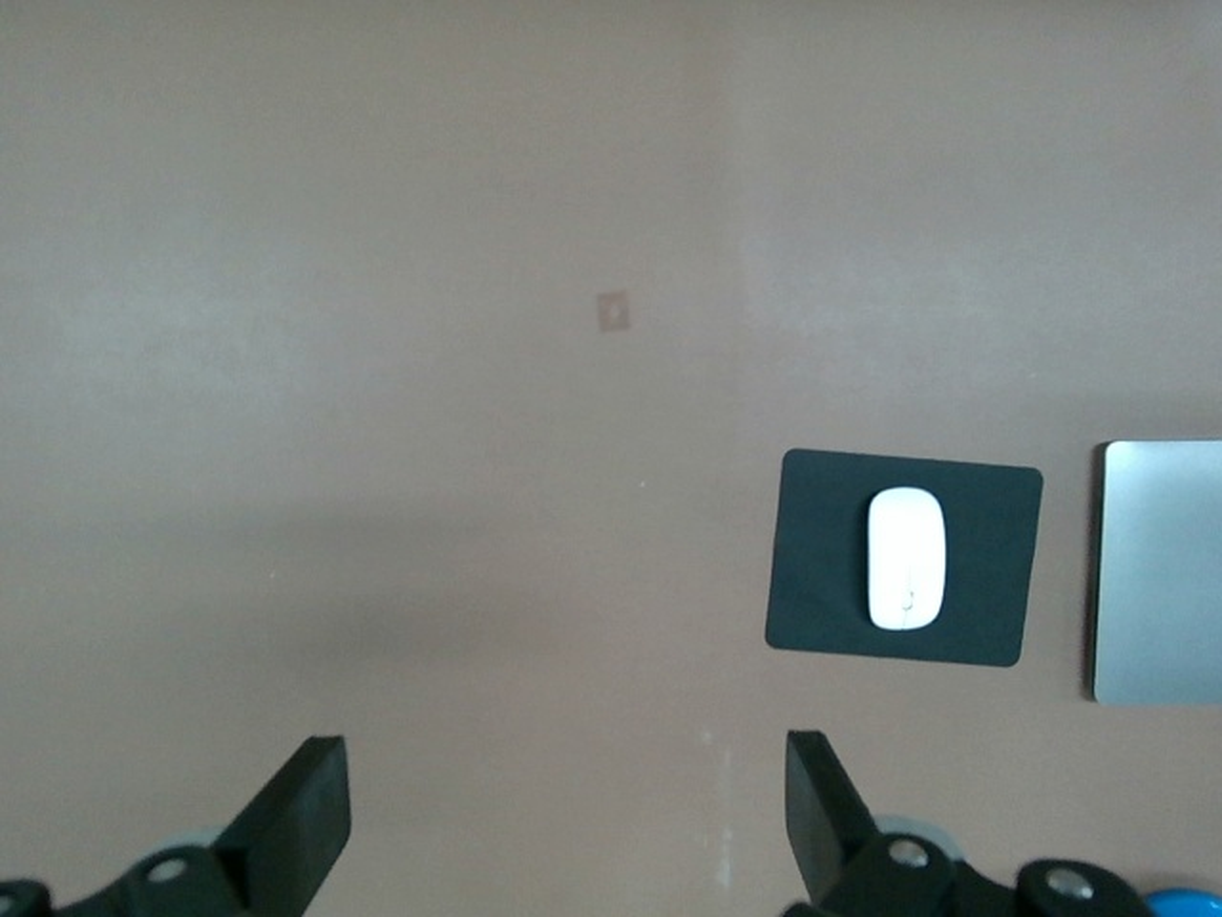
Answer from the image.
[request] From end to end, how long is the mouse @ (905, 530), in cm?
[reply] 11.1 cm
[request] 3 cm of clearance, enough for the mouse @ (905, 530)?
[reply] no
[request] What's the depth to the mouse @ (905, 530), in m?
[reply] 0.570 m
